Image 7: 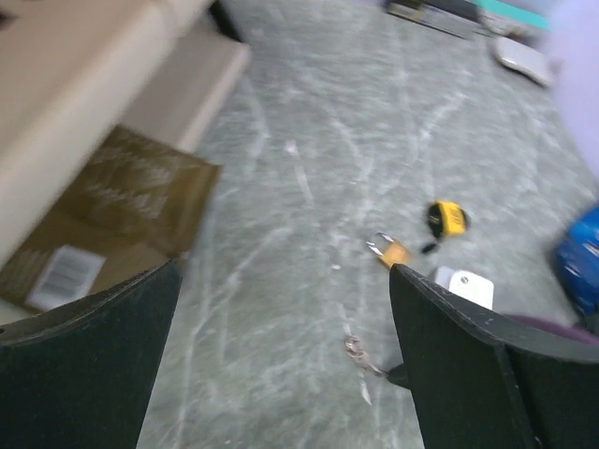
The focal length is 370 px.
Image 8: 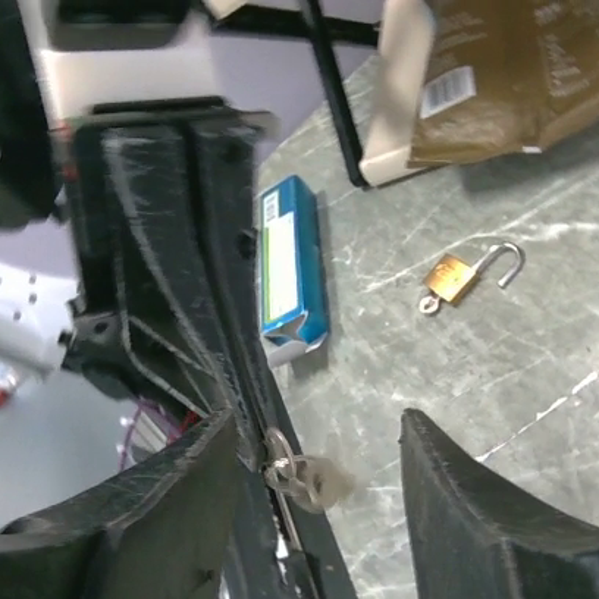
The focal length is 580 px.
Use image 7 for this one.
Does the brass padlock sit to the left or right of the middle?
Right

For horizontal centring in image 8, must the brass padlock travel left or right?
Left

